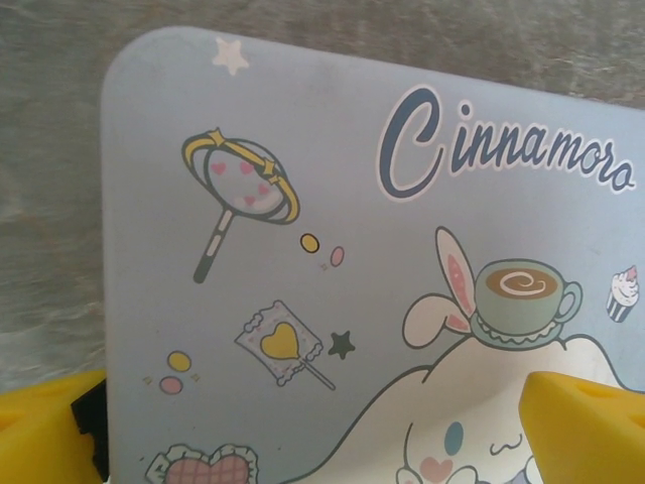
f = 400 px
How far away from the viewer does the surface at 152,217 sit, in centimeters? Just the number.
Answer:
8.0
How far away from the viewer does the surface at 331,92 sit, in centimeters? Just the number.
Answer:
9.0
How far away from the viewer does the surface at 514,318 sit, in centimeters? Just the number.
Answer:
11.1
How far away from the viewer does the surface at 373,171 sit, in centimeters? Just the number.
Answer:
9.4
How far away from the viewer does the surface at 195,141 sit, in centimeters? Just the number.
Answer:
8.2
